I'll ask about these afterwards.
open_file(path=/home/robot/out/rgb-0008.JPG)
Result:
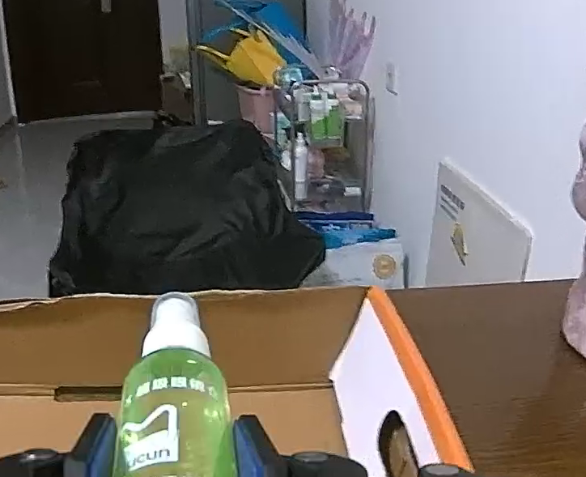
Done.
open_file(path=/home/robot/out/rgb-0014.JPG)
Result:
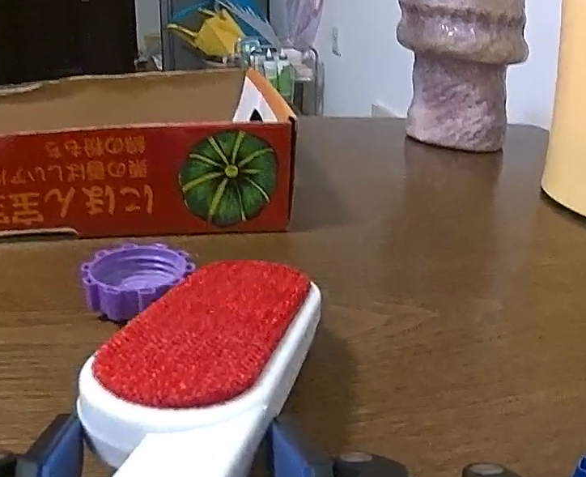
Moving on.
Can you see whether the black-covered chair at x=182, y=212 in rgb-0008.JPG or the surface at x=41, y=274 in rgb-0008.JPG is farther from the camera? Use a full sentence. Seen from the camera, of the black-covered chair at x=182, y=212 in rgb-0008.JPG and the surface at x=41, y=274 in rgb-0008.JPG the further one is the surface at x=41, y=274 in rgb-0008.JPG.
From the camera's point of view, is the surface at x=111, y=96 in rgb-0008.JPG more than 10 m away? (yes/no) No.
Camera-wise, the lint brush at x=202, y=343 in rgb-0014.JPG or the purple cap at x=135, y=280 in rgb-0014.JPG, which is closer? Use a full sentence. Of the two, the lint brush at x=202, y=343 in rgb-0014.JPG and the purple cap at x=135, y=280 in rgb-0014.JPG, the one nearest the camera is the lint brush.
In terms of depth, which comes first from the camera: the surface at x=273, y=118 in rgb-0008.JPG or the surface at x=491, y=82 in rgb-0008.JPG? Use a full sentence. Looking at the surface at x=273, y=118 in rgb-0008.JPG and the surface at x=491, y=82 in rgb-0008.JPG, what sits nearer the lens is the surface at x=491, y=82 in rgb-0008.JPG.
